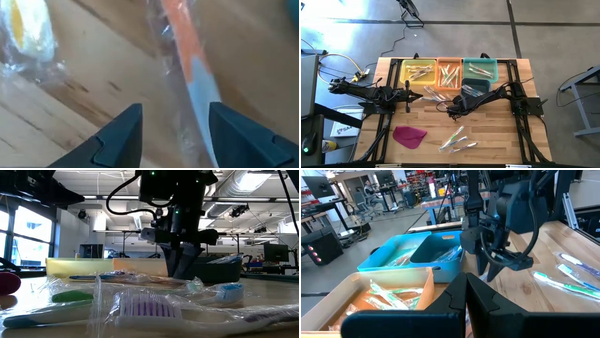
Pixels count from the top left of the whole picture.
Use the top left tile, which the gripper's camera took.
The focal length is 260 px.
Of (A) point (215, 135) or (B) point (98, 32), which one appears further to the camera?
(B) point (98, 32)

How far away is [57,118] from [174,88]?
0.060m

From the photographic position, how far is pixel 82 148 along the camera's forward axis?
68 millimetres

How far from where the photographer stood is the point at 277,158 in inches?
2.41

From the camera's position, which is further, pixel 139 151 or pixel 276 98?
pixel 276 98

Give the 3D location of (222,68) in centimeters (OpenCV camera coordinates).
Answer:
(3.8, -0.8, 13.2)

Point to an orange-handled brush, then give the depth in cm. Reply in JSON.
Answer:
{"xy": [181, 28], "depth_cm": 12.9}

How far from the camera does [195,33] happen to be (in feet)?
0.426

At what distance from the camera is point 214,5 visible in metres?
0.129

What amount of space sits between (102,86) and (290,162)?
9.1 cm

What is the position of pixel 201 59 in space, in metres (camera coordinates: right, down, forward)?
(0.027, -0.013, 0.131)

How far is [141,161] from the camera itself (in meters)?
0.134

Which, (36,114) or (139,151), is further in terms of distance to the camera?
(36,114)

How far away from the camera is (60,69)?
0.417 ft

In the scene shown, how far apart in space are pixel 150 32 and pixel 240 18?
4.8cm

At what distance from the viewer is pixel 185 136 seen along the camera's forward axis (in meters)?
0.134

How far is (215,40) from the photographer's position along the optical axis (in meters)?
0.131

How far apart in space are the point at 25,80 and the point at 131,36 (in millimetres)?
56
